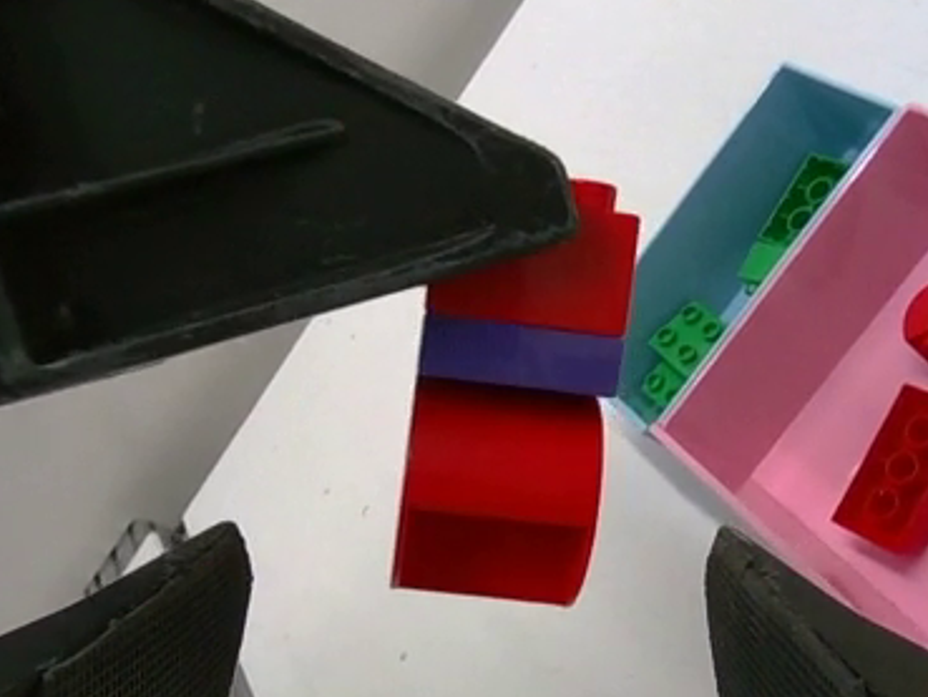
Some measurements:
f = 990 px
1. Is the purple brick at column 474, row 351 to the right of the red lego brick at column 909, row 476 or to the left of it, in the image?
Left.
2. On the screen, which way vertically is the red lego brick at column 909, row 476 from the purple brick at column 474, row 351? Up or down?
Down.
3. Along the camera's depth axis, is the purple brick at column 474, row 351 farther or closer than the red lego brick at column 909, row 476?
Closer.
